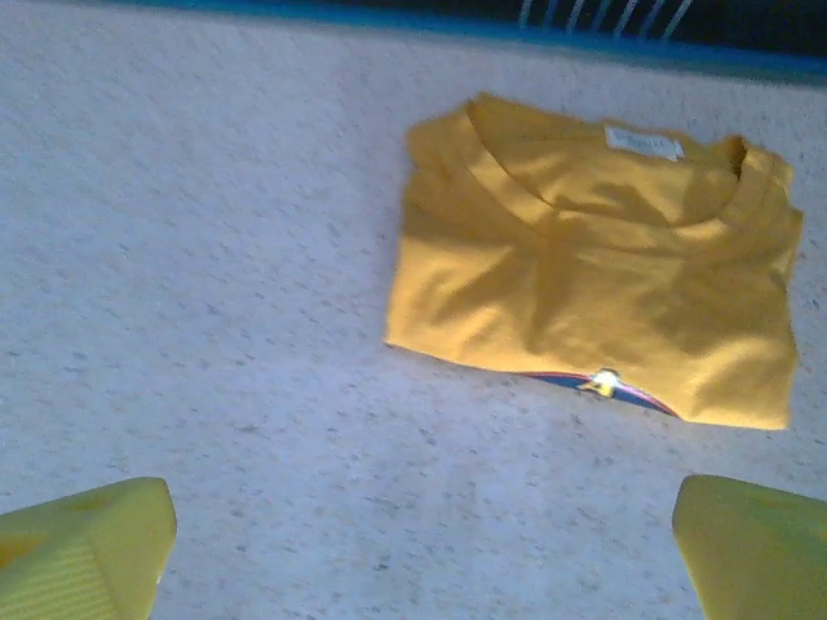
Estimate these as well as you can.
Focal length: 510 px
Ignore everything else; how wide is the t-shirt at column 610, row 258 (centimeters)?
20.3 cm
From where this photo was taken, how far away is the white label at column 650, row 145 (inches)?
11.1 in
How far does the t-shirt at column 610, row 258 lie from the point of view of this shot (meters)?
0.257 m
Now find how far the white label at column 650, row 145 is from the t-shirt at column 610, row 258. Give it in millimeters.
78 mm
